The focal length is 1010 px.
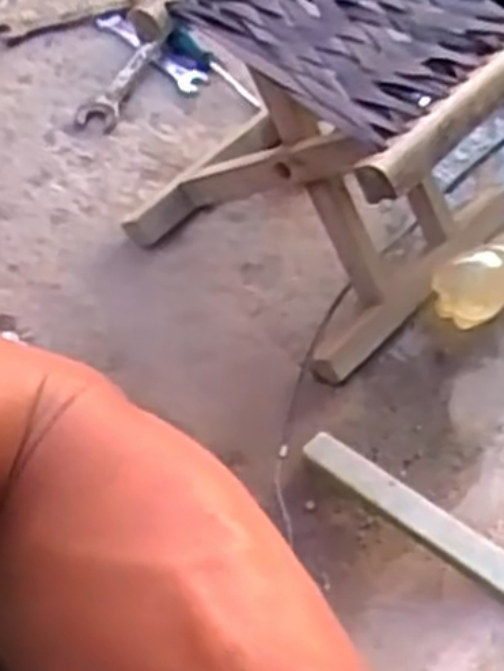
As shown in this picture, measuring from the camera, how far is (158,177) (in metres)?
0.98

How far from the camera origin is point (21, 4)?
3.708 ft

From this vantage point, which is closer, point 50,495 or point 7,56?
point 50,495

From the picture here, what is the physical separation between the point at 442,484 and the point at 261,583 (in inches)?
21.55

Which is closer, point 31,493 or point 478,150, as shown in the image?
point 31,493

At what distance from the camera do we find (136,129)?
1.02 m

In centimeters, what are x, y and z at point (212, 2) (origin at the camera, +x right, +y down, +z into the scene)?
(-2.8, -23.7, 72.8)

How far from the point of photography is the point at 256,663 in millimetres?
248

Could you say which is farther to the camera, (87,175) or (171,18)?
(87,175)

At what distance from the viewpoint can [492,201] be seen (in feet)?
3.18

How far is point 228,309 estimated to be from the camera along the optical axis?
906 millimetres

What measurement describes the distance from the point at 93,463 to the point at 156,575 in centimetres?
4.6

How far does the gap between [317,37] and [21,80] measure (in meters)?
0.42

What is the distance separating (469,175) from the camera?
1.02 metres

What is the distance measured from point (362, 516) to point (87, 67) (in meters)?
0.58

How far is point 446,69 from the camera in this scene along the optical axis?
0.72 m

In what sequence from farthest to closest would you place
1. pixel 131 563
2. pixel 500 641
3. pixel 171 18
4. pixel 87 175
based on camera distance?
pixel 87 175, pixel 171 18, pixel 500 641, pixel 131 563

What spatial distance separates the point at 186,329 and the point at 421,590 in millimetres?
322

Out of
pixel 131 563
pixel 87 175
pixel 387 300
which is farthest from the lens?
pixel 87 175

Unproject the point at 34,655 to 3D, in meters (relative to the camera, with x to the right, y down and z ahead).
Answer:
(-0.065, 0.096, 0.297)

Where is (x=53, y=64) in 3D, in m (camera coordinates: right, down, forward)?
(-0.209, -0.284, 1.067)

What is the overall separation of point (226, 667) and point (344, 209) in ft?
2.06

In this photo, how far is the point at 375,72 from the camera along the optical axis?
71.8 centimetres
